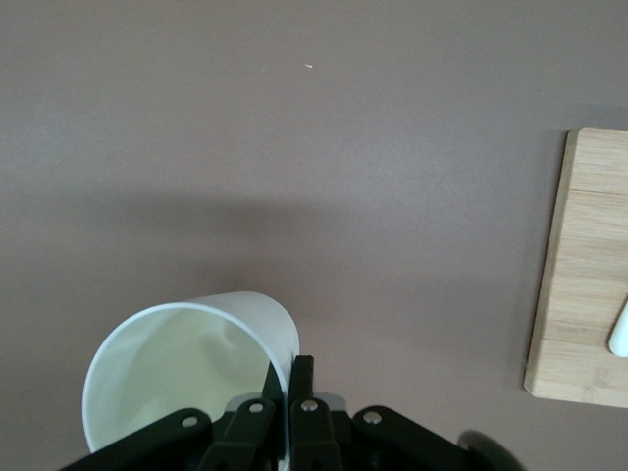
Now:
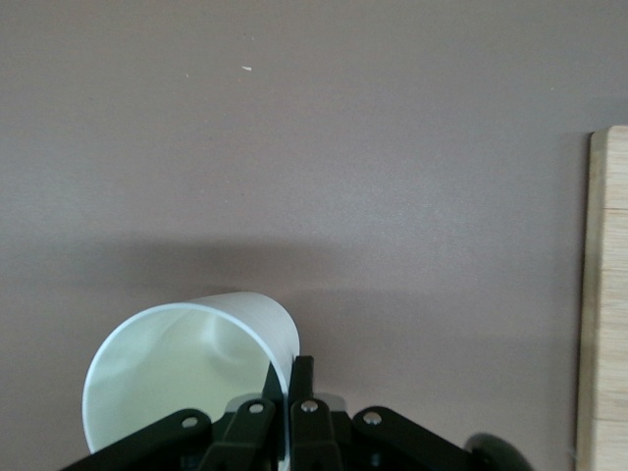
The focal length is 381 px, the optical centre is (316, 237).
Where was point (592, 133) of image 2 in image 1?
[569, 131]
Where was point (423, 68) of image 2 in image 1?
[444, 72]
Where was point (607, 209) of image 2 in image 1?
[571, 190]
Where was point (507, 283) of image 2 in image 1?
[491, 240]
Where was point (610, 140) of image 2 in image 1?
[579, 138]
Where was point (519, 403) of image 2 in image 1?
[491, 326]
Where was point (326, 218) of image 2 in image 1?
[361, 184]
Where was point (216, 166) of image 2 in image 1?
[282, 140]
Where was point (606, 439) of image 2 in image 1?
[548, 352]
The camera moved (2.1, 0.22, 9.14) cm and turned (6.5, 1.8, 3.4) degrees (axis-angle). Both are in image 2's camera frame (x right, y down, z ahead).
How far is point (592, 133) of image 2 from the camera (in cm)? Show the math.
In image 1: (569, 131)
Lens distortion: small
Corrected for the turn = (569, 131) rotated by (-6.5, -1.8, -3.4) degrees = (541, 164)
Shift in x = 541 - 592 = -51 px
Pixels from centre = 541 - 316 = 225 px
Depth = (focal length · move right - pixels from centre · move ahead) / shift = (381 · 2.1 - 225 · 9.14) / (-51) = (800.1 - 2056.5) / (-51) = -1256.4 / (-51) = 24.6 cm
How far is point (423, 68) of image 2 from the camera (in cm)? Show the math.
In image 1: (444, 72)
Lens distortion: small
Corrected for the turn = (444, 72) rotated by (-6.5, -1.8, -3.4) degrees = (418, 116)
Shift in y = 116 - 68 = 48 px
Pixels from centre = 116 - 237 = -121 px
Depth = (focal length · move down - pixels from centre · move ahead) / shift = (381 · 0.22 - (-121) · 9.14) / 48 = (83.82 - (-1105.94)) / 48 = 1189.76 / 48 = 24.8 cm
